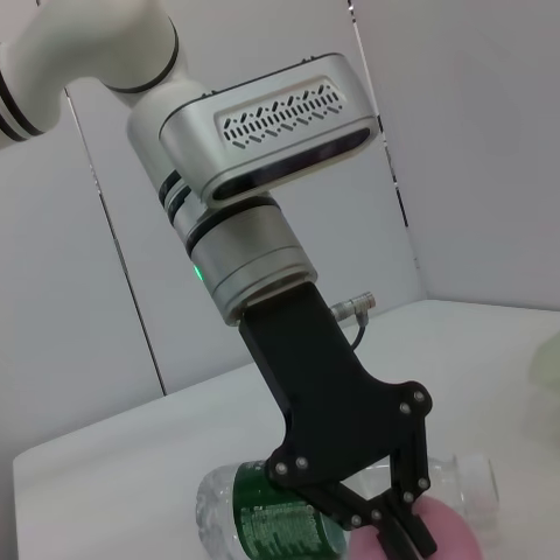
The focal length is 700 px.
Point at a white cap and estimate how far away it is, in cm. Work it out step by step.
Position in the image: (478, 489)
Edges: (471, 456), (486, 521)
Apparent span = sqrt((486 - 471)**2 + (521 - 456)**2) = 67 px
True span ~ 3.7 cm
Distance = focal length * true span / apparent span = 700 * 3.7 / 67 = 38.7 cm
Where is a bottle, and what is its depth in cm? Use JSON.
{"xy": [251, 519], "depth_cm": 42.4}
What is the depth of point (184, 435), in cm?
73.9
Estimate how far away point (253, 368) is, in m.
0.925
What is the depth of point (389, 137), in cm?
97.0
